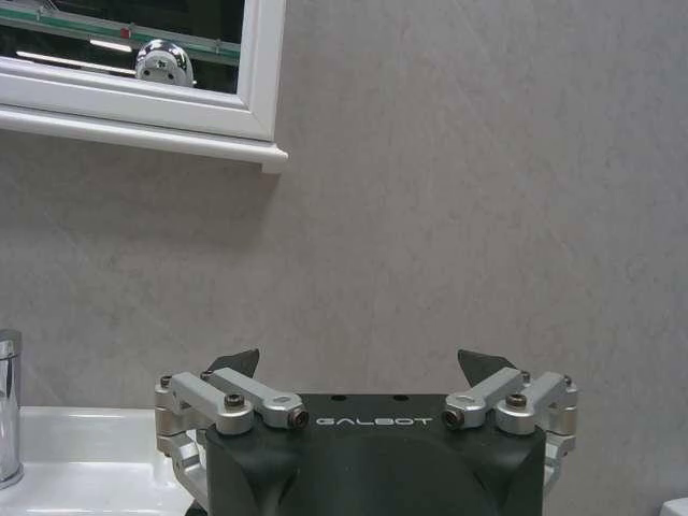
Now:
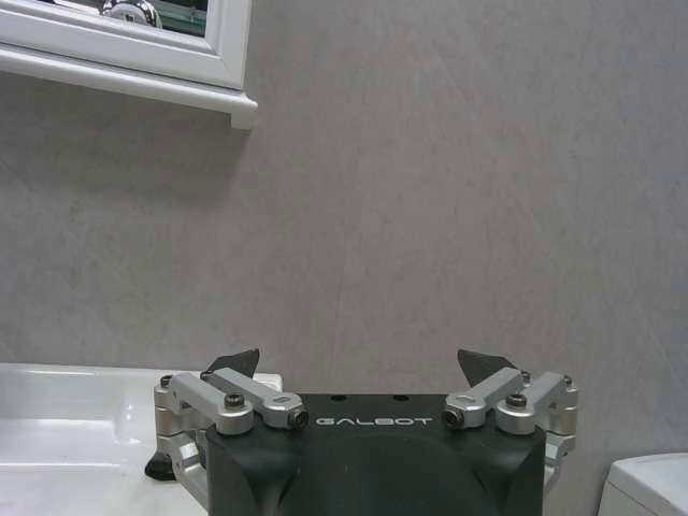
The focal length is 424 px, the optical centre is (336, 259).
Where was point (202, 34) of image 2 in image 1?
[235, 90]
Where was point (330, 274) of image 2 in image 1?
[361, 312]
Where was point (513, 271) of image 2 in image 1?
[546, 303]
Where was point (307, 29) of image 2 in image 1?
[334, 75]
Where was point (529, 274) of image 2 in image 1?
[563, 306]
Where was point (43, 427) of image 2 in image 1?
[87, 469]
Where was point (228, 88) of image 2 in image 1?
[259, 140]
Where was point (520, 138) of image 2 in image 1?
[549, 169]
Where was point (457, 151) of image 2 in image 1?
[485, 185]
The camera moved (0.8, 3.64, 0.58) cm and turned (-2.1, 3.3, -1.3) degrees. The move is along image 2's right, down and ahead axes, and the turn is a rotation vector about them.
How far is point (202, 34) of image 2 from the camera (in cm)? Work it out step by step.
In image 1: (235, 90)
Lens distortion: small
Without the rotation = (235, 90) rotated by (2.1, -3.3, 1.3) degrees = (211, 66)
Disparity in y = 66 - 34 = 32 px
Pixels from centre = 66 - 259 = -193 px
Depth = (focal length * move down - pixels from centre * move ahead) / disparity = (424 * 3.64 - (-193) * 0.58) / 32 = (1543.36 - (-111.94)) / 32 = 1655.3 / 32 = 51.7 cm
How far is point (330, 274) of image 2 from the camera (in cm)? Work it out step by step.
In image 1: (361, 312)
Lens distortion: small
Without the rotation = (361, 312) rotated by (2.1, -3.3, 1.3) degrees = (335, 296)
Disparity in y = 296 - 274 = 22 px
Pixels from centre = 296 - 259 = 37 px
Depth = (focal length * move down - pixels from centre * move ahead) / disparity = (424 * 3.64 - 37 * 0.58) / 22 = (1543.36 - 21.46) / 22 = 1521.9 / 22 = 69.2 cm
